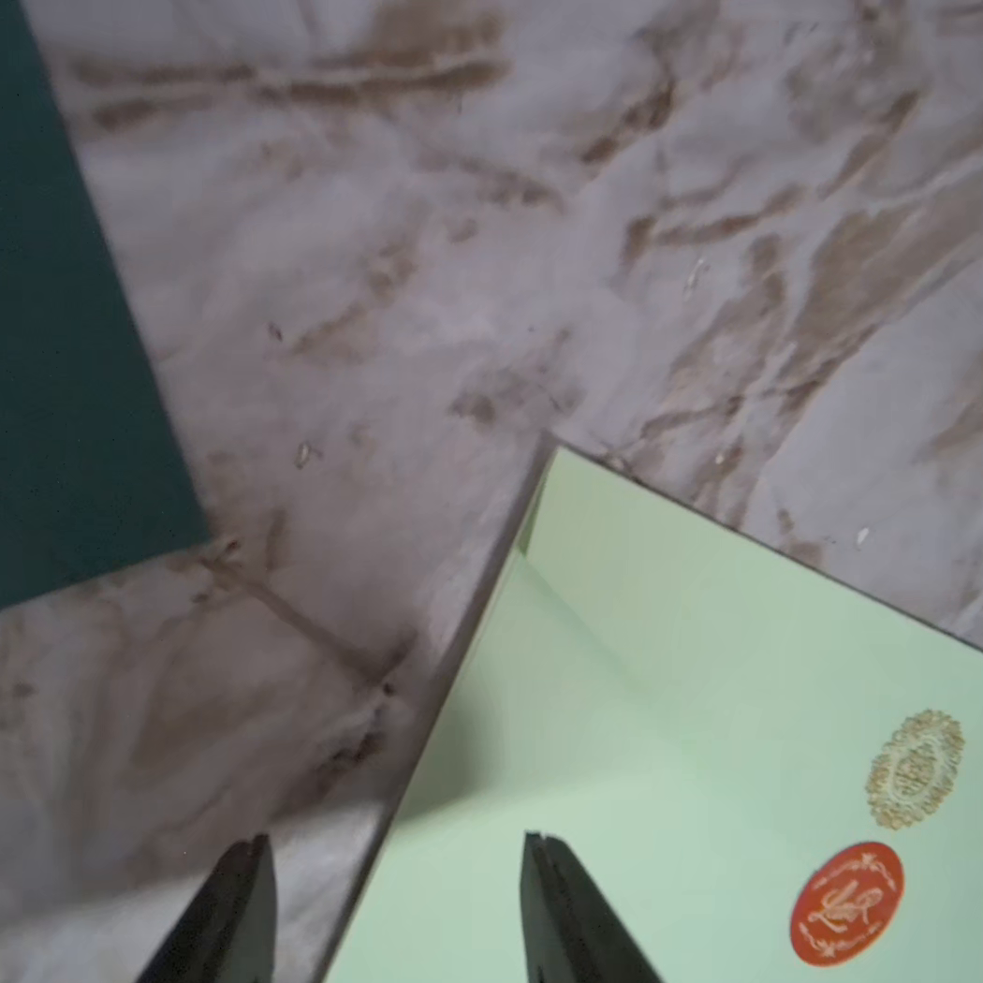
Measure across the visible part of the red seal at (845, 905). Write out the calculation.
True span ≈ 3.1 cm
Edges: (797, 954), (896, 854)
Span in pixels = √((896 - 797)² + (954 - 854)²) = 141 px
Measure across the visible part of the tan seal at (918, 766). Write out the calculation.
True span ≈ 2.7 cm
Edges: (878, 821), (954, 719)
Span in pixels = √((954 - 878)² + (821 - 719)²) = 127 px
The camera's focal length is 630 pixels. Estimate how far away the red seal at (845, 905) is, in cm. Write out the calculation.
Distance = focal length · true span / span in pixels = 630 · 3.1 / 141 = 13.9 cm
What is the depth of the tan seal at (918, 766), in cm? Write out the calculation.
Distance = focal length · true span / span in pixels = 630 · 2.7 / 127 = 13.4 cm
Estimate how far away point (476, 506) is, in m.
0.099
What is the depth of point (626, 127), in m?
0.090
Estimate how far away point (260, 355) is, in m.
0.086
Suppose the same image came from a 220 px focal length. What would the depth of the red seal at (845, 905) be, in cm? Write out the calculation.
Distance = focal length · true span / span in pixels = 220 · 3.1 / 141 = 4.8 cm
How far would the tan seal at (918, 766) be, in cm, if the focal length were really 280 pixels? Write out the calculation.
Distance = focal length · true span / span in pixels = 280 · 2.7 / 127 = 6.0 cm
